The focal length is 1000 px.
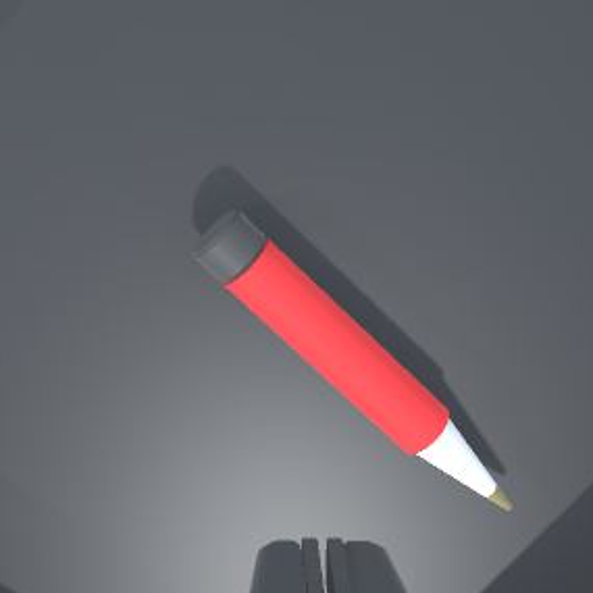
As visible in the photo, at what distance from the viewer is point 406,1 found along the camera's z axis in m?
0.20

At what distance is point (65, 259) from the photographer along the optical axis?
0.22 metres

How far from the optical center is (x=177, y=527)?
0.24 m

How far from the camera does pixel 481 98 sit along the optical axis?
0.691 ft

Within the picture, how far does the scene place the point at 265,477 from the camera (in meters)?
0.24

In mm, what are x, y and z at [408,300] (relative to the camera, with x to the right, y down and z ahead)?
(25, 1, 226)

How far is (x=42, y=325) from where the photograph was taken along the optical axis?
8.79 inches

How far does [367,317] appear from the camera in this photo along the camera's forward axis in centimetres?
22.7

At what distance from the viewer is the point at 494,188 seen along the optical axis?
0.22 meters

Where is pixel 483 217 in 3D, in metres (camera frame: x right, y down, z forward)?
(0.041, -0.017, 0.220)

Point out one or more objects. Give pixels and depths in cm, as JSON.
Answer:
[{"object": "tray", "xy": [313, 42], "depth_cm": 20.4}, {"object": "marker", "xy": [340, 348], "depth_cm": 21.5}]
